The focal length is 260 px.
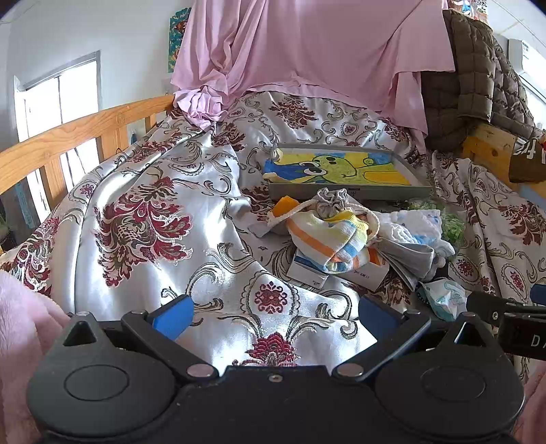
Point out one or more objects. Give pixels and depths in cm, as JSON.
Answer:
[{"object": "floral satin bedspread", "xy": [143, 218], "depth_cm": 31.3}, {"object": "small grey drawstring pouch", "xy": [330, 205], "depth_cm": 33.8}, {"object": "crumpled white packet", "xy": [443, 297], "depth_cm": 26.9}]

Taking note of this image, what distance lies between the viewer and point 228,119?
0.765 metres

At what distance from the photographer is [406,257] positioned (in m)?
0.313

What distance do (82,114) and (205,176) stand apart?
57.30 inches

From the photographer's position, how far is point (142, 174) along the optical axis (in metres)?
0.383

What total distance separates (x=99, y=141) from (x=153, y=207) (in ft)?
1.057

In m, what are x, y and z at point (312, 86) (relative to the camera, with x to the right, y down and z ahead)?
(0.137, -0.567, 0.846)

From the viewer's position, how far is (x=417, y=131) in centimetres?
79.7

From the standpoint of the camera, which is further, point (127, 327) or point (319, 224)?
point (319, 224)

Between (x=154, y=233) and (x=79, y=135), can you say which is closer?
(x=154, y=233)

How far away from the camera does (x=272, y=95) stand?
0.819m

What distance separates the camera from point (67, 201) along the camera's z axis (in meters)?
0.267

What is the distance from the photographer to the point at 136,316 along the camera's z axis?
8.8cm

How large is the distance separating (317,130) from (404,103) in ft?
1.310

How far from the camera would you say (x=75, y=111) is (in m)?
1.112

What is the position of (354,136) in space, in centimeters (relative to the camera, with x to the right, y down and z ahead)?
(24.0, -31.0, 72.5)

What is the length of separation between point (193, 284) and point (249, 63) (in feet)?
3.502

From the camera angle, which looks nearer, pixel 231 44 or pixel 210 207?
pixel 210 207
